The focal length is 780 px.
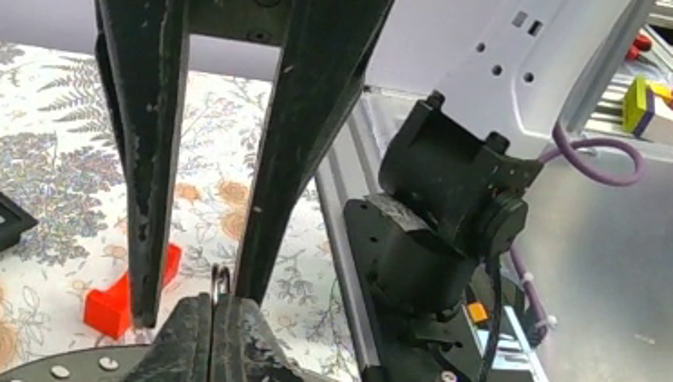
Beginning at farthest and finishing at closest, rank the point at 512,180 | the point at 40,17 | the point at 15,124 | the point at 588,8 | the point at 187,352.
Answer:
the point at 40,17 > the point at 15,124 > the point at 512,180 > the point at 588,8 > the point at 187,352

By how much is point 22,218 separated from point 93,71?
0.807 ft

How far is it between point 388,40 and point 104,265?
1.352 feet

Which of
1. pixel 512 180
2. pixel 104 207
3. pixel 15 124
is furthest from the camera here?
pixel 15 124

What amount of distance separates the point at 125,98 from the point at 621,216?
0.679 meters

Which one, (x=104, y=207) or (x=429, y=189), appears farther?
(x=104, y=207)

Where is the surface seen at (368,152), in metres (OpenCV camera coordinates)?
(0.026, -0.034, 0.722)

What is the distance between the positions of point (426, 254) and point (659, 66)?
72.1 cm

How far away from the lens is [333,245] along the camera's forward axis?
0.599 m

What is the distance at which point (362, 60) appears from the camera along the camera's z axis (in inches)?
5.81

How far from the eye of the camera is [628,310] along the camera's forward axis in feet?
2.087

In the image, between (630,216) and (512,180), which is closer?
(512,180)

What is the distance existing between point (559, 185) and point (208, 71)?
14.02 inches

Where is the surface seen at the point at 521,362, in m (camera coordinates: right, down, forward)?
(0.125, 0.119, 0.551)

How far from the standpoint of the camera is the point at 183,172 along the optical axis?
2.035 ft

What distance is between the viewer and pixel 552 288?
632mm

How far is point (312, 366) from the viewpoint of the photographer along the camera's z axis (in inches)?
19.44

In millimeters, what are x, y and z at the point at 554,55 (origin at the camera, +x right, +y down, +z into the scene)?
(117, -73, 445)

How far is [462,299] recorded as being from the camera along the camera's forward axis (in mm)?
577

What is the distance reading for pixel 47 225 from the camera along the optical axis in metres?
0.523

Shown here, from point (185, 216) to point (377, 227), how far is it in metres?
0.148

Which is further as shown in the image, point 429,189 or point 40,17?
point 40,17

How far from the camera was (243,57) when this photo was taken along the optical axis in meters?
0.790
